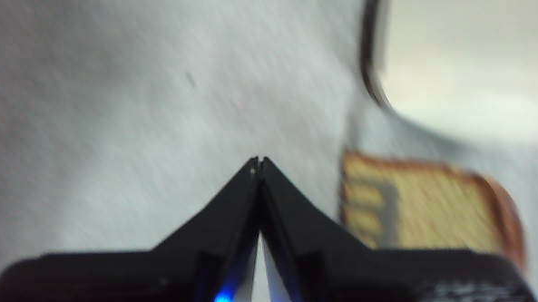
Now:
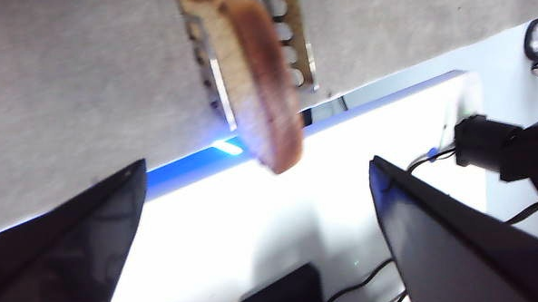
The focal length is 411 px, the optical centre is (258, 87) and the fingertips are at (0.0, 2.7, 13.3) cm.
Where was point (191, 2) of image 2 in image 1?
[381, 168]
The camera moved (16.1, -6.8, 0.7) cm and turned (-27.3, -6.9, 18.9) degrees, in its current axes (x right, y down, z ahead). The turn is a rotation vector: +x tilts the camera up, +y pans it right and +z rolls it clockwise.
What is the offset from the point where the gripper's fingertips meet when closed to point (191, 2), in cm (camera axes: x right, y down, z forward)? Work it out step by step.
Same point in image 1: (381, 168)
Lens distortion: small
With the camera's turn undone = (381, 168) rotated by (27.3, 6.9, -18.9) degrees = (432, -88)
Shift in x = 432 − 191 = 241 px
Pixels from centre = 432 − 258 = 174 px
Depth = (focal length × move right − pixels from centre × move ahead) ÷ shift = (411 × 16.1 − 174 × 0.7) ÷ 241 = (6617.1 − 121.8) ÷ 241 = 6495.3 ÷ 241 = 27.0 cm
Right of the camera = (x − centre x) × depth ÷ focal length = (191 − 258) × 27.0 ÷ 411 = -4.4 cm
Down from the camera = (y − centre y) × depth ÷ focal length = (2 − 87) × 27.0 ÷ 411 = -5.6 cm
From the fingertips = (right, down, depth) − fingertips = (-4.4, -5.6, 27.0) − (0.0, 2.7, 13.3) = (-4.4, -8.3, 13.7) cm
Between the fingers? no
